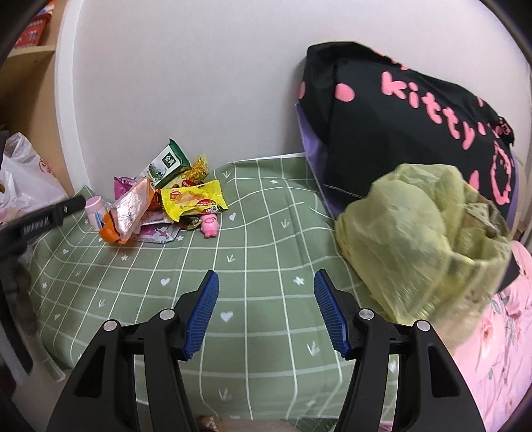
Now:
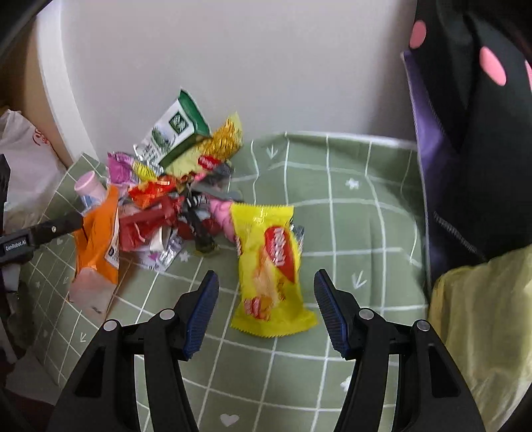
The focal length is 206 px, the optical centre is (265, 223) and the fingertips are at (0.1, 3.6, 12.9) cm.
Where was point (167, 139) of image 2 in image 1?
[159, 171]
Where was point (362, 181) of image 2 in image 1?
[280, 179]
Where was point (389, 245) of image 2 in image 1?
[296, 201]
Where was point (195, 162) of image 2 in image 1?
[179, 185]
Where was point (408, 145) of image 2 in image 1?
[302, 154]
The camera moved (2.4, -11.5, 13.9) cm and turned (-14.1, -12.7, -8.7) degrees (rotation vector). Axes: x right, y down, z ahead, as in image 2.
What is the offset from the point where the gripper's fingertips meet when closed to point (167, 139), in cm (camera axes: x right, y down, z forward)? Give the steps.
Same point in image 1: (159, 171)
Lens distortion: significant, but it mostly cancels in the depth
With the camera's turn undone = (159, 171) rotated by (14.1, 12.7, 8.7) degrees = (217, 106)
Shift in x = 217 - 167 = 50 px
Pixels from centre = 217 - 265 = -48 px
Depth = (focal length * move right - pixels from centre * move ahead) / shift = (206 * 2.4 - (-48) * 13.9) / 50 = (494.4 - (-667.2)) / 50 = 1161.6 / 50 = 23.2 cm
Right of the camera ≈ -13.0 cm
Down from the camera ≈ -11.1 cm
Offset = (right, down, depth) - fingertips = (-13.0, -11.1, 23.2) - (0.1, 3.6, 12.9) = (-13.1, -14.7, 10.3) cm
Would the fingertips close on that exact spot? no
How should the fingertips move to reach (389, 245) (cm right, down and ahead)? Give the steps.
Same point in image 1: (296, 201)
Lens distortion: significant, but it mostly cancels in the depth
With the camera's turn undone = (296, 201) rotated by (14.1, 12.7, 8.7) degrees = (356, 153)
Shift in y = 153 - 245 = -92 px
Pixels from centre = 153 - 223 = -70 px
Depth = (focal length * move down - pixels from centre * move ahead) / shift = (206 * (-11.5) - (-70) * 13.9) / (-92) = (-2369 - (-973)) / (-92) = -1396 / (-92) = 15.2 cm
Right of the camera ≈ 10.6 cm
Down from the camera ≈ 1.9 cm
Offset = (right, down, depth) - fingertips = (10.6, 1.9, 15.2) - (0.1, 3.6, 12.9) = (10.5, -1.7, 2.3) cm
Would the fingertips close on that exact spot? no
